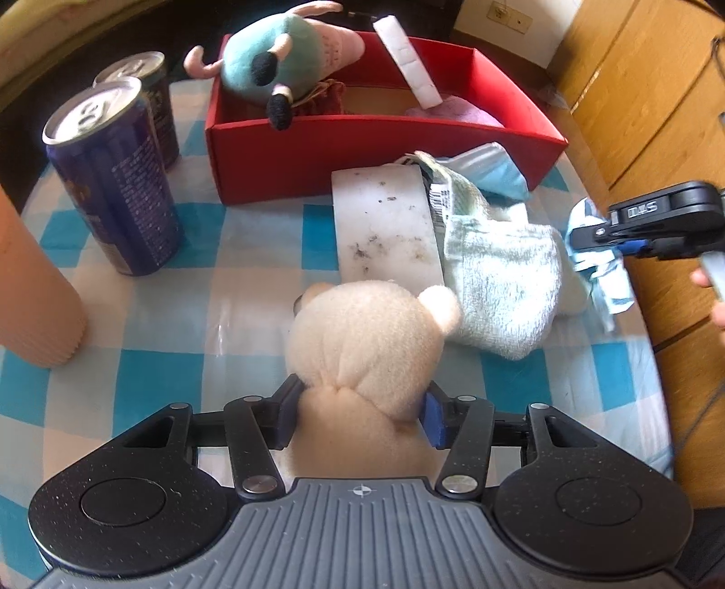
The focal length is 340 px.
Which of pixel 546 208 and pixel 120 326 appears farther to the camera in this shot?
pixel 546 208

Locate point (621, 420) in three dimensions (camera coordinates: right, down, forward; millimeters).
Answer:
(206, 91, 200)

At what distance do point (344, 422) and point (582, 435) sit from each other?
0.251 ft

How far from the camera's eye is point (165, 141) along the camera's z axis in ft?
0.650

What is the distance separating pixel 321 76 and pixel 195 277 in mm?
164

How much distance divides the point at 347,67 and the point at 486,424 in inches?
13.96

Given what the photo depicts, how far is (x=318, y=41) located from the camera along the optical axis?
0.606 feet

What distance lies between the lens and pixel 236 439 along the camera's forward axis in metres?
0.077

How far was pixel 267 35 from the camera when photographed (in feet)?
0.513

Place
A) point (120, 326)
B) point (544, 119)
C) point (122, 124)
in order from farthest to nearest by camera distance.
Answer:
point (544, 119)
point (120, 326)
point (122, 124)

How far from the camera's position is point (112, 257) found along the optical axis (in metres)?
0.156

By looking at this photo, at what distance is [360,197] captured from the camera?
198mm

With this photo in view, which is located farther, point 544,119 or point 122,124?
point 544,119

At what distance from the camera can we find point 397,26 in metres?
0.219

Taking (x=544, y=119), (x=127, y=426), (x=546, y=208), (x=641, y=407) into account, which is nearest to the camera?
(x=127, y=426)

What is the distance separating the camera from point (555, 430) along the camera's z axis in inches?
3.14

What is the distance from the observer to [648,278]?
1.487 ft

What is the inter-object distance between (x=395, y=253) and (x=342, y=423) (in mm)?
106

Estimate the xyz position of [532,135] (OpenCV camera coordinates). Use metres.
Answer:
(0.131, -0.131, 0.214)

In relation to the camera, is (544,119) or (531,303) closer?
(531,303)

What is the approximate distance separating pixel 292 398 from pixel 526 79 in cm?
151.8

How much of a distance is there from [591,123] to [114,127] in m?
1.041

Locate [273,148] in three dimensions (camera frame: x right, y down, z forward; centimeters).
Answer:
(-5.3, -9.4, 18.2)
